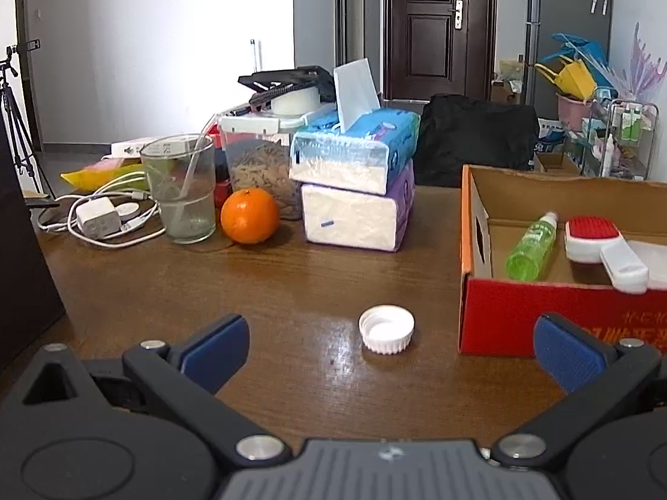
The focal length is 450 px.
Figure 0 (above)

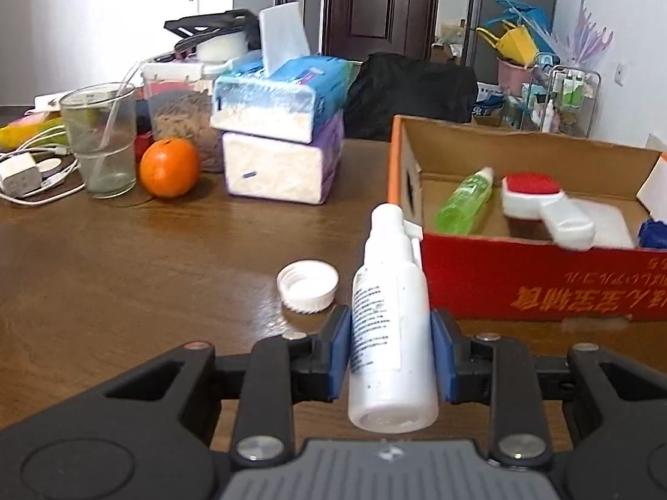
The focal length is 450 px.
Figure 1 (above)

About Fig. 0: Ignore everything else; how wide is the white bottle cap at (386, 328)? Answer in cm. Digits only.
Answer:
4.2
